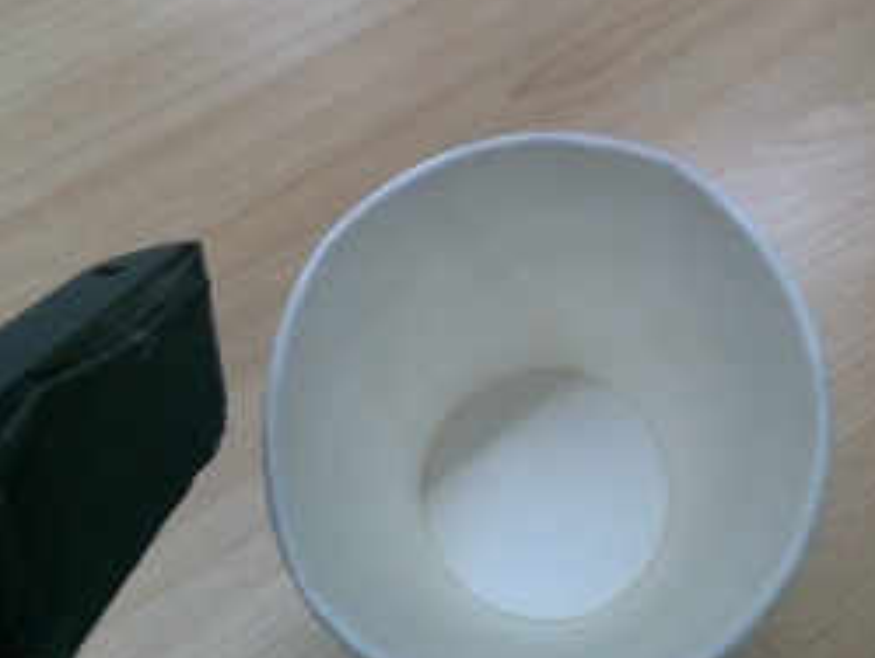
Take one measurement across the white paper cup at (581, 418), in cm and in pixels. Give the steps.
Real span: about 6.9 cm
Edge pixels: (267, 418), (827, 418)
Span in the image = 827 - 267 = 560 px
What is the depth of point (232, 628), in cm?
15.8
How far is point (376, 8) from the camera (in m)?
0.23
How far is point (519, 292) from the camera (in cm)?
14.7
